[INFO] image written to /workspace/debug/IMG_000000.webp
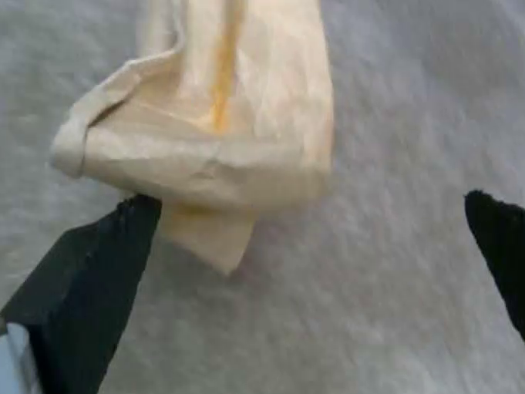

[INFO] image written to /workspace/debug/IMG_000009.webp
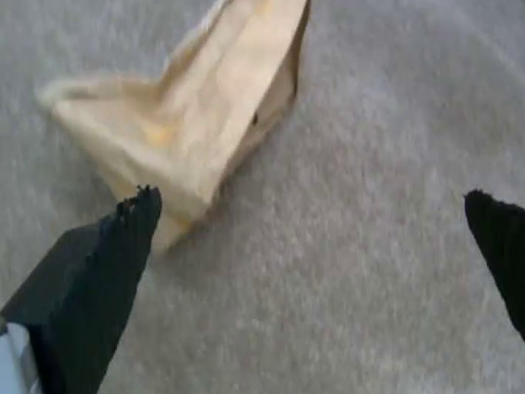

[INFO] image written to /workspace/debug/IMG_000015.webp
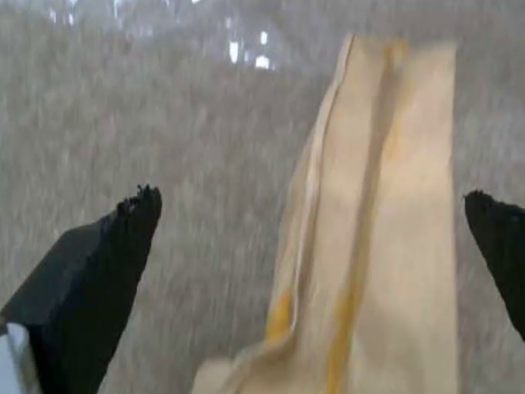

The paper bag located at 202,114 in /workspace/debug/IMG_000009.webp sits 0.18 meters from the camera.
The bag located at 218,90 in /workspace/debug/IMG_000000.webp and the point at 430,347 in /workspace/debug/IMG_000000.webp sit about 0.19 meters from each other.
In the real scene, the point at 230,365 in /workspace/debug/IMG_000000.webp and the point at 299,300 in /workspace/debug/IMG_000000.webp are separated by 0.05 meters, point to point.
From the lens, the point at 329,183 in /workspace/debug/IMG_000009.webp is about 0.27 meters away.
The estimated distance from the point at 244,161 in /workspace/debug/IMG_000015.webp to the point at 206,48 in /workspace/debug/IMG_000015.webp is 0.06 meters.
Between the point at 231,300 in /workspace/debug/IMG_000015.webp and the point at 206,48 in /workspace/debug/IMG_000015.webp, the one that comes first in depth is the point at 231,300 in /workspace/debug/IMG_000015.webp.
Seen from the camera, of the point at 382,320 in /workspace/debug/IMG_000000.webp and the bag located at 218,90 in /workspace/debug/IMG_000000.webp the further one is the point at 382,320 in /workspace/debug/IMG_000000.webp.
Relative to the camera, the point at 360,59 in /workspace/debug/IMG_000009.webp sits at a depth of 0.33 meters.
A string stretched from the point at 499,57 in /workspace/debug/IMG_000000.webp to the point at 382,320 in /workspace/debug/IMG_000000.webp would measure 0.27 meters.
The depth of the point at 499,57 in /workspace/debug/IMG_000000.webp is 0.36 meters.
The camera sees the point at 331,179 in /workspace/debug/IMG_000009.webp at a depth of 0.27 meters.
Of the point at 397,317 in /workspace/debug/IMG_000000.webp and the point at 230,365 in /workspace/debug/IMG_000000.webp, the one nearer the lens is the point at 230,365 in /workspace/debug/IMG_000000.webp.
